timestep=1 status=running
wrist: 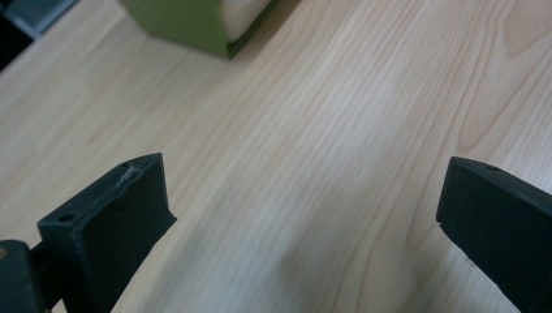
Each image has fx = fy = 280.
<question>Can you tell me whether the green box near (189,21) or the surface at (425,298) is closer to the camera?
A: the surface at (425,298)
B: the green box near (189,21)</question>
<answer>A</answer>
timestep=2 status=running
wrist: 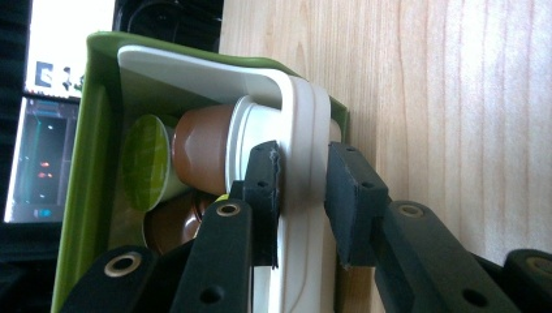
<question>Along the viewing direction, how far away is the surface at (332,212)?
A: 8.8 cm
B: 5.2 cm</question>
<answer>A</answer>
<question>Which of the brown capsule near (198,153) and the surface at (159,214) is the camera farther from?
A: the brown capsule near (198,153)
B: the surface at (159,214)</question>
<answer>B</answer>
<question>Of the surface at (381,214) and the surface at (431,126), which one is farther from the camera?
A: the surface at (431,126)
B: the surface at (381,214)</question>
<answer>A</answer>
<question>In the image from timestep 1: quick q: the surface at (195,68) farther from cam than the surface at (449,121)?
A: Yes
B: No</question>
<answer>A</answer>
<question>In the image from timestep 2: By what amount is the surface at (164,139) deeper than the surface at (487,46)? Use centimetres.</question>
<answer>2.9 cm</answer>
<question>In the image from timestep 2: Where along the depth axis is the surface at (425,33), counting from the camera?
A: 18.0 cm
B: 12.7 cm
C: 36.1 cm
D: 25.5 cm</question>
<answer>B</answer>
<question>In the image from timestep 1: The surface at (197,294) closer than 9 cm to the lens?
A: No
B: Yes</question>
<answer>A</answer>
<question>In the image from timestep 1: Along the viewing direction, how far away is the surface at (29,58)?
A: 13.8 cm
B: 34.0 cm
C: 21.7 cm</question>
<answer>B</answer>
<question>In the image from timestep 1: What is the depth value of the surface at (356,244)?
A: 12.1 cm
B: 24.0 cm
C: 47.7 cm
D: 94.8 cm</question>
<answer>A</answer>
